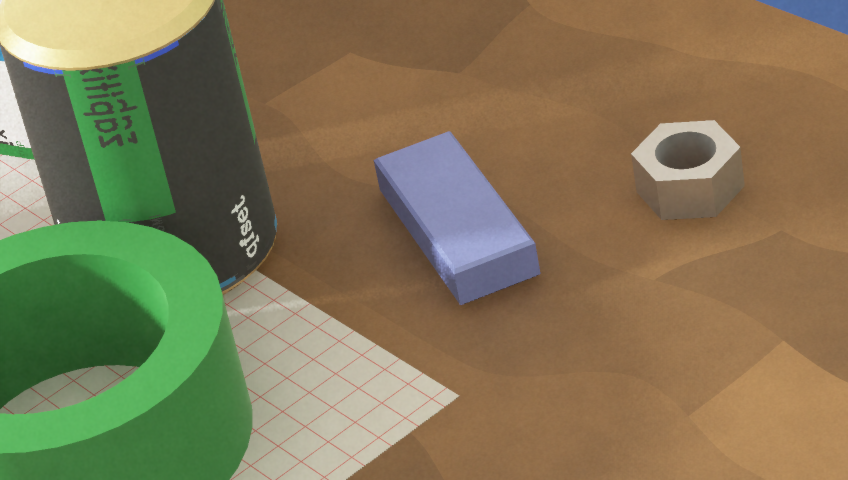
Straight-line distance, the block @ (457, 218) to the nut @ (688, 170): 0.079m.
Seen from the camera, the nut @ (688, 170) lies at a depth of 0.955m.
Pixel (471, 201) lies at a distance from the can @ (143, 121) of about 0.119m.
The distance between the lens and the block @ (457, 218) is 0.957m.
Seen from the camera, the can @ (143, 121) lies at a depth of 0.914m.
Depth-wise, of pixel (212, 281) and pixel (252, 104), the nearer is pixel (212, 281).
